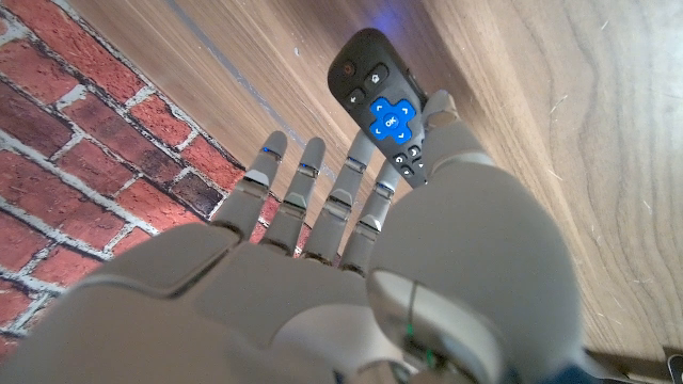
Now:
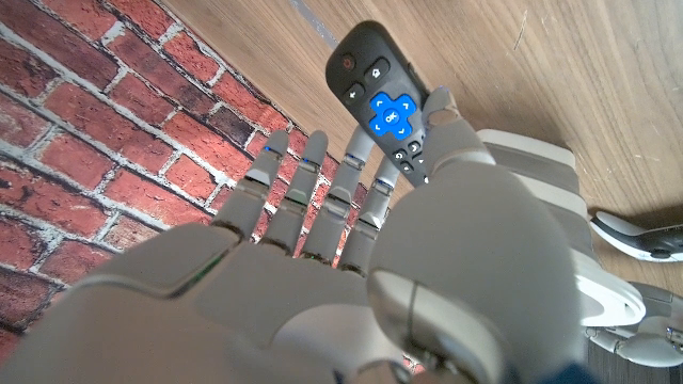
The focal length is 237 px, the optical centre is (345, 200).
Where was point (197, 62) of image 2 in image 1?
[168, 125]
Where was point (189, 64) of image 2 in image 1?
[158, 128]
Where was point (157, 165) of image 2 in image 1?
[103, 240]
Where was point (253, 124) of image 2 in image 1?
[222, 191]
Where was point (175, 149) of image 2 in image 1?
[128, 222]
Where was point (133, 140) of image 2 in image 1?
[79, 213]
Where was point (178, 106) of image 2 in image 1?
[139, 173]
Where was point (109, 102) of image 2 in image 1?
[55, 171]
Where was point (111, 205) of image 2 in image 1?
[39, 286]
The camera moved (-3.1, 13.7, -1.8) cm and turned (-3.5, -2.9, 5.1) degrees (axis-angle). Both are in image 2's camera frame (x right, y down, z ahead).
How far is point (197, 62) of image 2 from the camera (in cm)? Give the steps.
In image 1: (168, 125)
Lens distortion: small, but non-square pixels can throw off triangulation
Depth by eye ≈ 51.3 cm
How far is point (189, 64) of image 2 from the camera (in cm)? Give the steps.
In image 1: (158, 128)
Lens distortion: small, but non-square pixels can throw off triangulation
Depth by eye ≈ 50.5 cm
